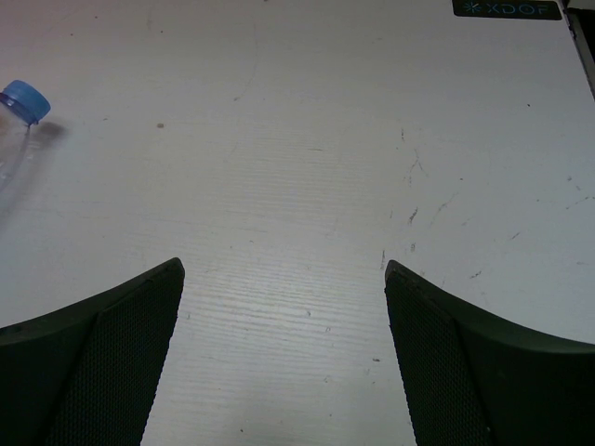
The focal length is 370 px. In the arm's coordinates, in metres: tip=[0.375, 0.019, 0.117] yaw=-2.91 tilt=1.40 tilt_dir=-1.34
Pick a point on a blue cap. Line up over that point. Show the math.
Blue cap: at (17, 90)
Where the gripper would land: (295, 331)
Offset right in the image ~ -0.224 m
Offset up in the image ~ 0.181 m
Image right, in the arm's axes = (cos(yaw), sin(yaw)) = (cos(-2.91), sin(-2.91)) = (-0.973, -0.230)
Image up, in the arm's axes = (-sin(yaw), cos(yaw)) = (0.230, -0.973)
Move = offset right * image right + offset up * image up = -0.224 * (-0.973, -0.230) + 0.181 * (0.230, -0.973) = (0.260, -0.125) m
Goal = tip + move = (0.375, 0.019) + (0.260, -0.125) = (0.635, -0.106) m
Length of the move = sqrt(0.260**2 + (-0.125)**2) = 0.288 m
Already lined up (within 0.02 m)? 0.288 >= 0.02, so no
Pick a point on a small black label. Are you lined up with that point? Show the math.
Small black label: at (517, 13)
Where the gripper would land: (295, 331)
Offset right in the image ~ 0.235 m
Offset up in the image ~ 0.331 m
Image right, in the arm's axes = (cos(yaw), sin(yaw)) = (cos(-2.91), sin(-2.91)) = (-0.973, -0.230)
Image up, in the arm's axes = (-sin(yaw), cos(yaw)) = (0.230, -0.973)
Move = offset right * image right + offset up * image up = 0.235 * (-0.973, -0.230) + 0.331 * (0.230, -0.973) = (-0.153, -0.376) m
Goal = tip + move = (0.375, 0.019) + (-0.153, -0.376) = (0.222, -0.357) m
Length of the move = sqrt((-0.153)**2 + (-0.376)**2) = 0.406 m
Lined up (within 0.02 m)? 0.406 >= 0.02, so no
